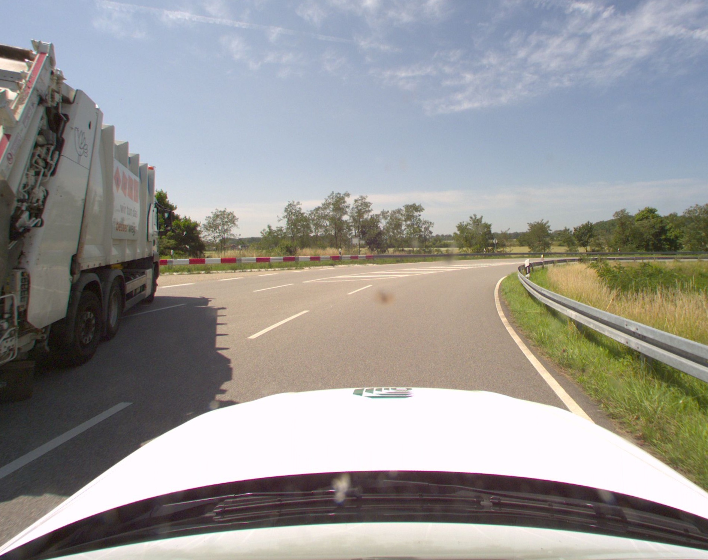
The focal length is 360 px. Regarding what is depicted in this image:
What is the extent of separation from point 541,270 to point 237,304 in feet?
79.2

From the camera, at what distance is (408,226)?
45.5 meters

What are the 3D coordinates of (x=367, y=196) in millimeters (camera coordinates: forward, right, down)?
(39805, 1586, -9163)

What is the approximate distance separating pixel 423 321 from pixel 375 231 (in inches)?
1399

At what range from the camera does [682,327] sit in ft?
17.8

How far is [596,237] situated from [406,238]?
41.2m

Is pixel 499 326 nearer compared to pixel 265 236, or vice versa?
pixel 499 326

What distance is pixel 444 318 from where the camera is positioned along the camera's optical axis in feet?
26.7

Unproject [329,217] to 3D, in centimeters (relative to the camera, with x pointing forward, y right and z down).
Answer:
(4407, -292, -752)

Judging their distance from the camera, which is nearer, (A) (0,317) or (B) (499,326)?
(A) (0,317)

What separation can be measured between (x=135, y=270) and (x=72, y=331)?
4.79 meters

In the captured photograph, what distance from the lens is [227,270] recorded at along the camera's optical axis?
23.6 m

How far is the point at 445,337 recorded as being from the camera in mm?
6442

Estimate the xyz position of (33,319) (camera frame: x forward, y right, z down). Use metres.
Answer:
(3.65, -2.99, 0.35)

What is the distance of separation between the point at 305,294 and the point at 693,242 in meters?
76.5

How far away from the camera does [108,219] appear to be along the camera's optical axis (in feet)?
18.8

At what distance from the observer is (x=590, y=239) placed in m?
57.4

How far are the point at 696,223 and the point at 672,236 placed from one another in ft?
26.5

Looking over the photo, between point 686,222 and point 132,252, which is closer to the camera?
point 132,252

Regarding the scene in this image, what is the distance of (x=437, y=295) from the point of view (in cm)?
1233

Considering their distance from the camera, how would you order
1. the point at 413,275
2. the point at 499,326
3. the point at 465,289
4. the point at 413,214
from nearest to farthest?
1. the point at 499,326
2. the point at 465,289
3. the point at 413,275
4. the point at 413,214

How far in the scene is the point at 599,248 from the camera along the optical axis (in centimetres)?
5864

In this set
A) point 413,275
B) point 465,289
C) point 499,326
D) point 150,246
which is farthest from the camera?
point 413,275
